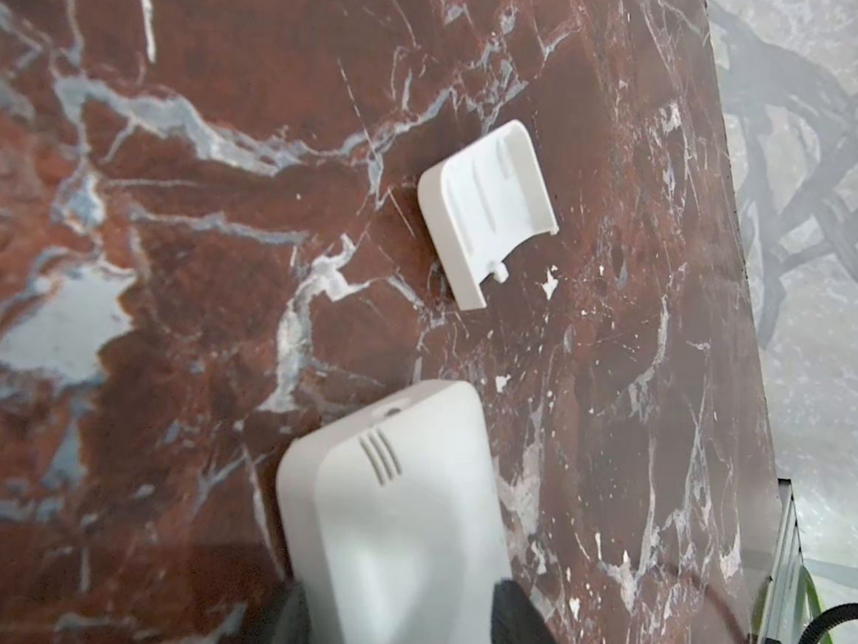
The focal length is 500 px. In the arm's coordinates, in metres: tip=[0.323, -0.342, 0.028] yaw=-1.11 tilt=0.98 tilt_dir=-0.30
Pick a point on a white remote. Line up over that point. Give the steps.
White remote: pixel (391, 484)
Spot straight below the gripper: (390, 613)
Offset right in the picture ≈ -0.001 m
Offset up in the picture ≈ 0.023 m
Picture right, in the arm's axes = (cos(yaw), sin(yaw)) = (cos(-1.11), sin(-1.11)) = (0.445, -0.896)
Picture up, in the arm's axes = (-sin(yaw), cos(yaw)) = (0.896, 0.445)
Move = offset right * picture right + offset up * picture up = -0.001 * (0.445, -0.896) + 0.023 * (0.896, 0.445) = (0.020, 0.011) m
Target = tip + move = (0.323, -0.342) + (0.020, 0.011) = (0.343, -0.331) m
Length of the move = sqrt(0.020^2 + 0.011^2) = 0.023 m
Lined up before moving (within 0.02 m)? 0.023 >= 0.02, so no
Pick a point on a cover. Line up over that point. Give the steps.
Cover: pixel (487, 223)
Spot straight below the gripper: (390, 613)
Offset right in the picture ≈ 0.044 m
Offset up in the picture ≈ 0.086 m
Picture right, in the arm's axes = (cos(yaw), sin(yaw)) = (cos(-1.11), sin(-1.11)) = (0.445, -0.896)
Picture up, in the arm's axes = (-sin(yaw), cos(yaw)) = (0.896, 0.445)
Move = offset right * picture right + offset up * picture up = 0.044 * (0.445, -0.896) + 0.086 * (0.896, 0.445) = (0.097, -0.001) m
Target = tip + move = (0.323, -0.342) + (0.097, -0.001) = (0.420, -0.343) m
Length of the move = sqrt(0.097^2 + (-0.001)^2) = 0.097 m
Lined up before moving (within 0.02 m)? 0.097 >= 0.02, so no
